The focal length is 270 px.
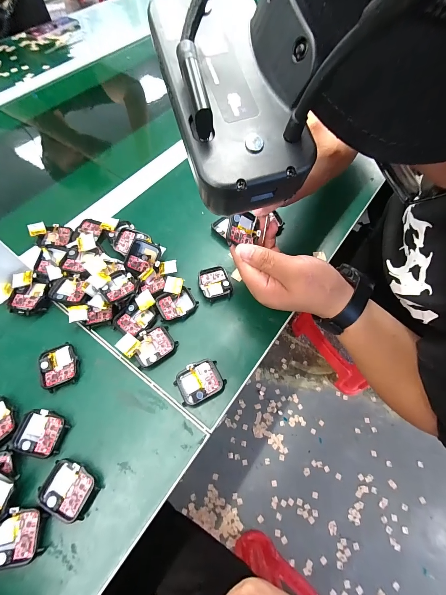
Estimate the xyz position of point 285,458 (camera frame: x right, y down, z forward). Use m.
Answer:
(0.203, 0.518, 0.863)

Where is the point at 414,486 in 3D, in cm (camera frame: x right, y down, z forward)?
(59.3, 58.6, 82.9)

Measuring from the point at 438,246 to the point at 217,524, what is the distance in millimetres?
904

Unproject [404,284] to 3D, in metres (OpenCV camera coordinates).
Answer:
(0.221, -0.016, 0.327)

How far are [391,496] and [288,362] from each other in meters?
0.492

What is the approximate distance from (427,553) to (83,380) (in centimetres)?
107.5

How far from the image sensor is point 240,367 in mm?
293

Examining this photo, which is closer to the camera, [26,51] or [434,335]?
[434,335]

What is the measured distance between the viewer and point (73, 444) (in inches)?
10.10

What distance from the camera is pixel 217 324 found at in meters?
0.320

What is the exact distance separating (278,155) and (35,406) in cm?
31.6

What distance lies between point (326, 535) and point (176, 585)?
557mm

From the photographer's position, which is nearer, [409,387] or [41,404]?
[41,404]

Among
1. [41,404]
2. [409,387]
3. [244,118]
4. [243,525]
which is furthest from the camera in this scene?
[243,525]

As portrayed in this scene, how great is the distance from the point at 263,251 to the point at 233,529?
877mm

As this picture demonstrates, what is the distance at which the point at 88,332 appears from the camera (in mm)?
311

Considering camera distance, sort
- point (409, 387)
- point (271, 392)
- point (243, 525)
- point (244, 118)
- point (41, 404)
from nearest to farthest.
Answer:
point (244, 118)
point (41, 404)
point (409, 387)
point (243, 525)
point (271, 392)

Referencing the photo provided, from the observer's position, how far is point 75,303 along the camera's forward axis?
0.311m

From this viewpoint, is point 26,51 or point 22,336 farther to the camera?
point 26,51

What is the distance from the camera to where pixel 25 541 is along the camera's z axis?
0.720ft

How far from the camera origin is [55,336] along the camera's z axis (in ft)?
1.012

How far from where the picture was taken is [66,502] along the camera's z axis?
231 mm

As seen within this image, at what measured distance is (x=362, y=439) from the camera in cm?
89.4
